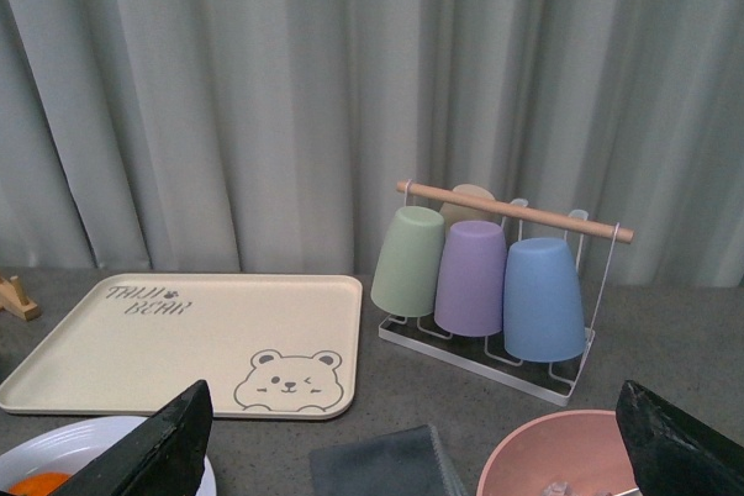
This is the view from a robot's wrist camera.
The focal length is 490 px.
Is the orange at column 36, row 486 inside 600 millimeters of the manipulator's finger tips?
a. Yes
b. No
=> a. Yes
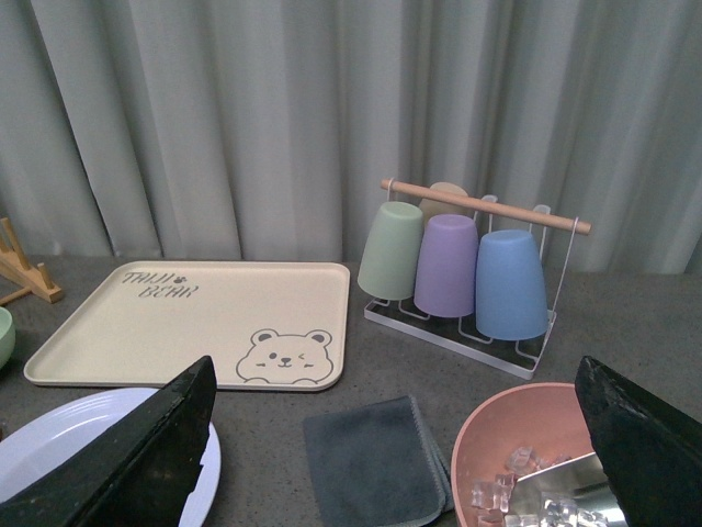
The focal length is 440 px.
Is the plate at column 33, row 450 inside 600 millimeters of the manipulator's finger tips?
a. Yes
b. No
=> a. Yes
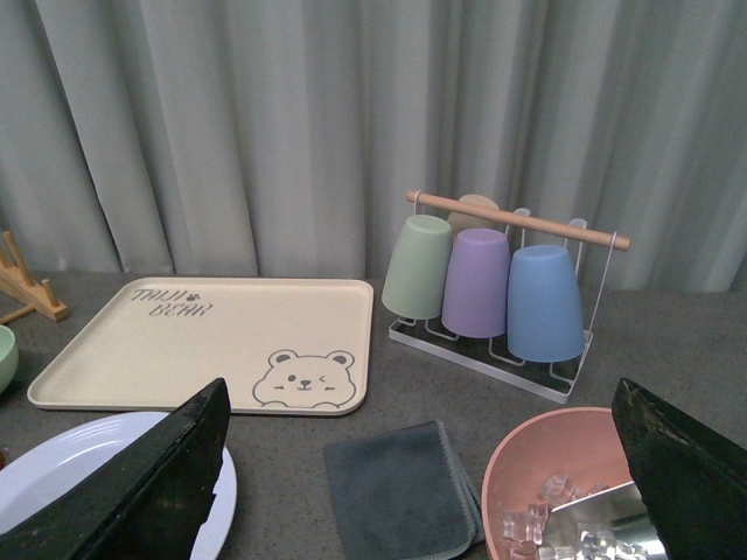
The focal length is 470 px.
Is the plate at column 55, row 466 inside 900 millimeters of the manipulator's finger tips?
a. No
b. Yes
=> b. Yes
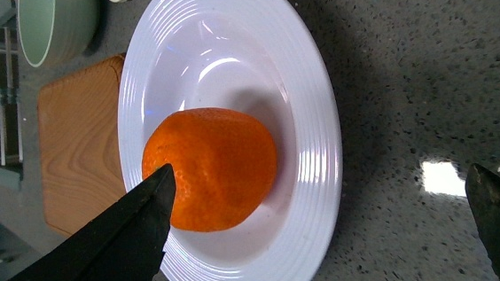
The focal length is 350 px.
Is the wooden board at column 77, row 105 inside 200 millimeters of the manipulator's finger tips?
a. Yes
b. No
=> b. No
